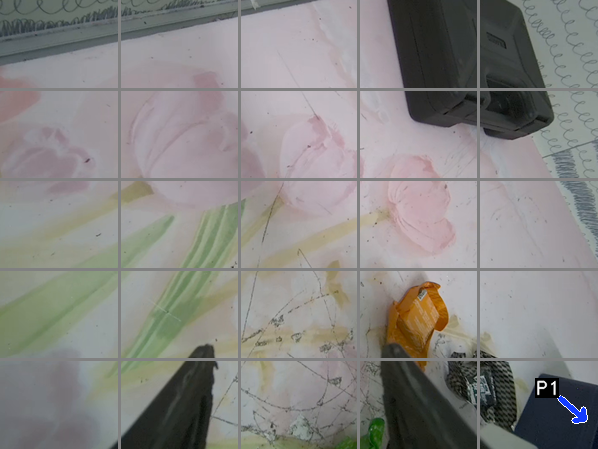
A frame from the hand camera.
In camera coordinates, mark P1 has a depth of 28.8 cm.
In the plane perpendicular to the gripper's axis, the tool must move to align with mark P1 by 29.0 cm to the right and 22.8 cm down.
